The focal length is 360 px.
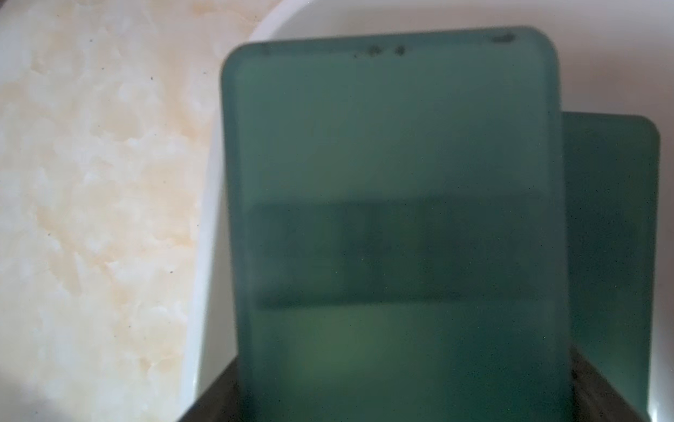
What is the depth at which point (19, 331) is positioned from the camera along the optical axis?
23.9 cm

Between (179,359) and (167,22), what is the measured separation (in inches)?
6.31

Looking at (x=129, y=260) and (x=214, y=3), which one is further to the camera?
(x=129, y=260)

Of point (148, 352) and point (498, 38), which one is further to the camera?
point (148, 352)

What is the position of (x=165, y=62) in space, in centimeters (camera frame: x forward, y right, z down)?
(20.3, -8.8, -7.4)

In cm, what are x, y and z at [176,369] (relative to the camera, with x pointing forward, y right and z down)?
(20.3, -7.4, 7.0)

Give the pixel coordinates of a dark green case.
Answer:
(398, 235)

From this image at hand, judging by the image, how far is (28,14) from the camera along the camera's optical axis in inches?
9.31

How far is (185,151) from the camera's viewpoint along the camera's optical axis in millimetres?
199

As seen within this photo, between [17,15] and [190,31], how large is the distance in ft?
0.393

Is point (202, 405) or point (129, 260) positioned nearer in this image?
point (202, 405)

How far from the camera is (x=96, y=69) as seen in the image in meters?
0.219

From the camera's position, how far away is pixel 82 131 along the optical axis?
0.223 metres

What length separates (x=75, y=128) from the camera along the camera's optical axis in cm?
22.4

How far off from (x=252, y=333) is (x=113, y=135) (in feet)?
0.598

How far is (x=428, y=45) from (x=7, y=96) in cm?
27.4

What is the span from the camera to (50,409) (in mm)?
231

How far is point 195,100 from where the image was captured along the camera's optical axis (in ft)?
0.645
